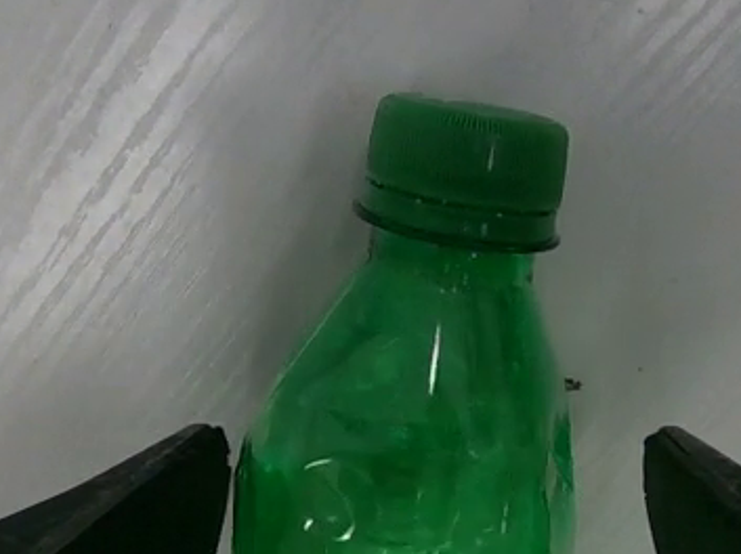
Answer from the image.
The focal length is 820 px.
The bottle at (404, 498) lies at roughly 119 mm from the camera.
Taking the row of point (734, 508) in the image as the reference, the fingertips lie above it.
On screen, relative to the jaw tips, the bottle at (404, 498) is lower.
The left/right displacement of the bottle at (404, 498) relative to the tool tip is 3 mm left.
